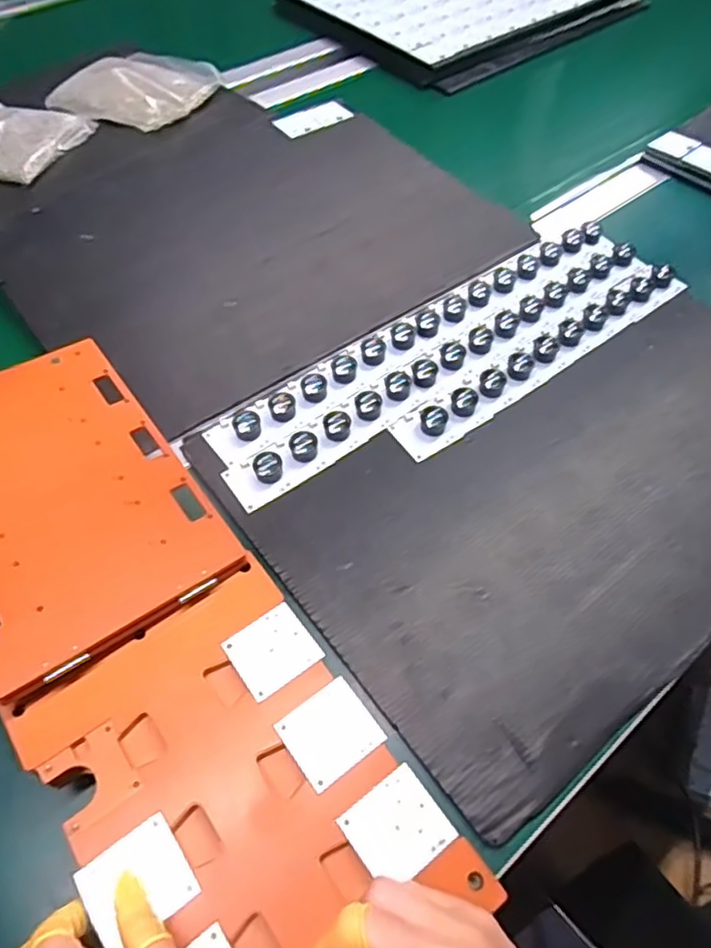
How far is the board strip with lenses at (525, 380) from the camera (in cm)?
57.0
